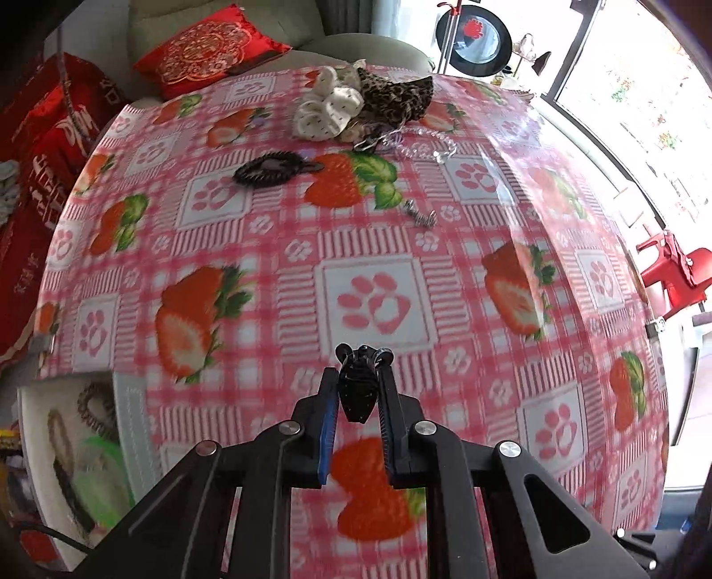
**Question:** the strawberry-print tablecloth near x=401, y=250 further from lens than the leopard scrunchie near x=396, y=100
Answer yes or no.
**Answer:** No.

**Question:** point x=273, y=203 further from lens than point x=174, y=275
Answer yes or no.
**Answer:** Yes.

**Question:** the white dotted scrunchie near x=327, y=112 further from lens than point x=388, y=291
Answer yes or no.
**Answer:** Yes.

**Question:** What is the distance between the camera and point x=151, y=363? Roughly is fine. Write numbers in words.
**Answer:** Sixteen centimetres.

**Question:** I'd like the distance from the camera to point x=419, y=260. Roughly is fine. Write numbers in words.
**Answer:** Twenty centimetres.

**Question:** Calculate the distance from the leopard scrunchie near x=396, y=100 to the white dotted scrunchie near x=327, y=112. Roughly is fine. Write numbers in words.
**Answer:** Eight centimetres.

